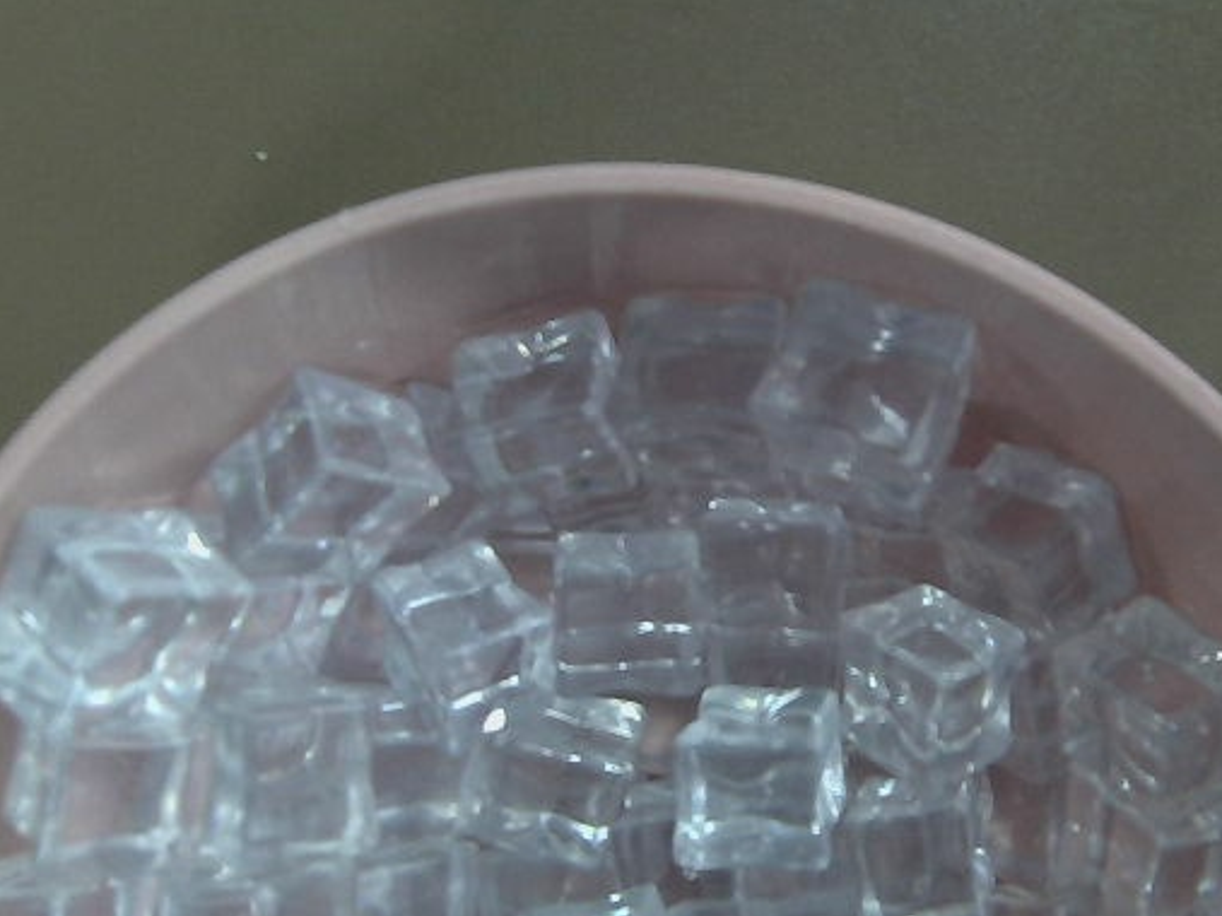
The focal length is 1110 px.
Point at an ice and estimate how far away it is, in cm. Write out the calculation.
Location: (861, 394)
Edge pixels: (768, 375), (956, 429)
Size in pixels = sqrt((956 - 768)^2 + (429 - 375)^2) = 196 px
Physical size: about 2.8 cm
Depth = focal length * physical size / size in pixels = 1110 * 2.8 / 196 = 15.9 cm
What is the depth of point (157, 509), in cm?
15.2
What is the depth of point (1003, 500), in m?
0.17
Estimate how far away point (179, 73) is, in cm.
23.1
